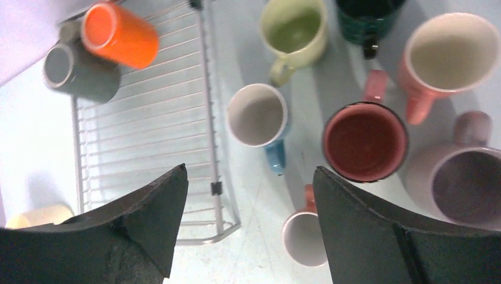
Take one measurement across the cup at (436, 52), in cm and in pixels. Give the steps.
Actual span: about 8.1 cm
Edge pixels: (420, 26), (462, 91)
Apparent span = sqrt((462 - 420)^2 + (91 - 26)^2) = 77 px
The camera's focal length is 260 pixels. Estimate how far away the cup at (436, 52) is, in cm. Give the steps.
Distance from the camera = focal length * actual span / apparent span = 260 * 8.1 / 77 = 27.4 cm
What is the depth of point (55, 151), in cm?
60.2
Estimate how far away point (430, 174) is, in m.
0.278
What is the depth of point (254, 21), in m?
0.444
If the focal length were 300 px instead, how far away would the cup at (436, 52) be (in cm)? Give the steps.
Distance from the camera = focal length * actual span / apparent span = 300 * 8.1 / 77 = 31.6 cm
